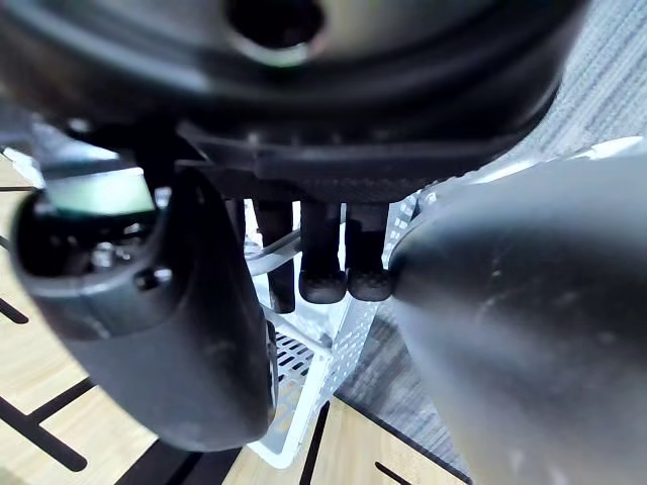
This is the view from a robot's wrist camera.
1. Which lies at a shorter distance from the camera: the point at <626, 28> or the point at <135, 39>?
The point at <135, 39>.
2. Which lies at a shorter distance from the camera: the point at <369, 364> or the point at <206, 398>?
The point at <206, 398>.
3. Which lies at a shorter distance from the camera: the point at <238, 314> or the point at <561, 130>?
The point at <238, 314>.
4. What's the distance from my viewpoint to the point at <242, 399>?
Approximately 0.084 m.
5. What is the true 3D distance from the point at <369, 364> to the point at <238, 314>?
Approximately 0.725 m.
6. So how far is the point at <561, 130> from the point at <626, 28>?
Approximately 0.193 m.
